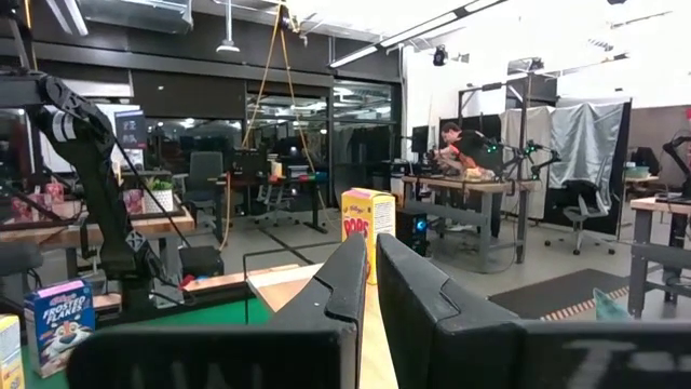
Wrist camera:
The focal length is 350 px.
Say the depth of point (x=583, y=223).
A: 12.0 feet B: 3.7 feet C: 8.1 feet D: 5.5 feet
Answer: A
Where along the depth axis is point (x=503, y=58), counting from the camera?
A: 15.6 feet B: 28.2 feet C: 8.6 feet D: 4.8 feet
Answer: A
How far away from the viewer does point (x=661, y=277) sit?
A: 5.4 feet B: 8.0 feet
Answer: B
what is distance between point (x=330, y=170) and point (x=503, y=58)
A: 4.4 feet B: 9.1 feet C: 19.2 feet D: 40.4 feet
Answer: B
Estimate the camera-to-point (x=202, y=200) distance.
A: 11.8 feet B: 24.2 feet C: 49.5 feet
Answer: A
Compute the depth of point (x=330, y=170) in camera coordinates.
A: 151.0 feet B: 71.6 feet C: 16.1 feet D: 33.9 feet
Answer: C
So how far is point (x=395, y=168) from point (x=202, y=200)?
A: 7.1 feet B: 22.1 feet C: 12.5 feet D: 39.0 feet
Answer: A
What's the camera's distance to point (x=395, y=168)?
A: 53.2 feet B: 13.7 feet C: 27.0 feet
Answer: B
